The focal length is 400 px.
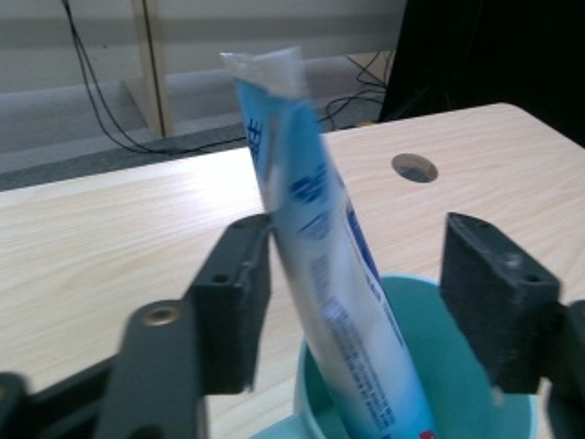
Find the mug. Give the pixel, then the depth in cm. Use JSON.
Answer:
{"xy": [443, 350], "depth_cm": 18.1}

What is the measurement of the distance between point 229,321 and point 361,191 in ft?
1.022

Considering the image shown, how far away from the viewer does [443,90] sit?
4.307 feet

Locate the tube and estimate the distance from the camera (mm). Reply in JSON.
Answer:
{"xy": [324, 266], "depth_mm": 97}

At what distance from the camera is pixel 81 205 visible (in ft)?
1.065

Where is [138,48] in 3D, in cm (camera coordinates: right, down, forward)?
(-47.1, -52.4, 124.3)

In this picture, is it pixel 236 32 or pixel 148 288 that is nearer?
pixel 148 288

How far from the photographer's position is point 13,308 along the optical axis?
257mm

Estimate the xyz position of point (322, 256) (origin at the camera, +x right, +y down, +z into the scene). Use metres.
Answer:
(0.007, 0.009, 0.096)

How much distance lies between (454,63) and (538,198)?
1.013 m

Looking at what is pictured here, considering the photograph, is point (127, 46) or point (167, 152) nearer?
point (127, 46)

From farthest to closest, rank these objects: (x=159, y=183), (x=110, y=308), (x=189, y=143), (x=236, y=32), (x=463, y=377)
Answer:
(x=189, y=143), (x=236, y=32), (x=159, y=183), (x=110, y=308), (x=463, y=377)

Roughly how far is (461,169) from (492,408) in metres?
0.309

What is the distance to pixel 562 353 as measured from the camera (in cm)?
6.4

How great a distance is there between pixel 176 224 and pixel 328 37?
1.439m

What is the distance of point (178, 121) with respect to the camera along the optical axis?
154.2cm

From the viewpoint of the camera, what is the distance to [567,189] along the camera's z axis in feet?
1.343

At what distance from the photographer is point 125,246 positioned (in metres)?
0.300

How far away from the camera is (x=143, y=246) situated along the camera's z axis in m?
0.301
